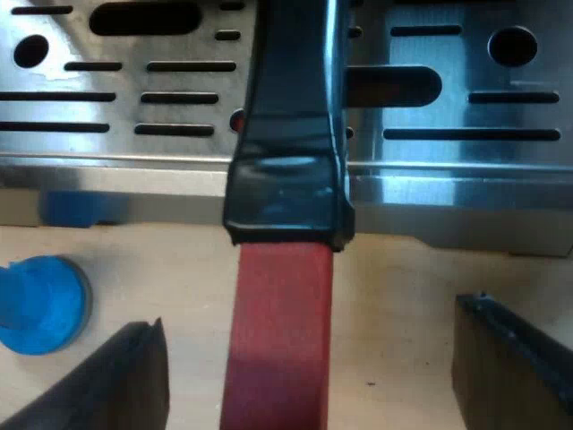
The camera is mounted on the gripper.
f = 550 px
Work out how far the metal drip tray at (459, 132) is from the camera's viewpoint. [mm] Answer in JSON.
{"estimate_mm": 219}

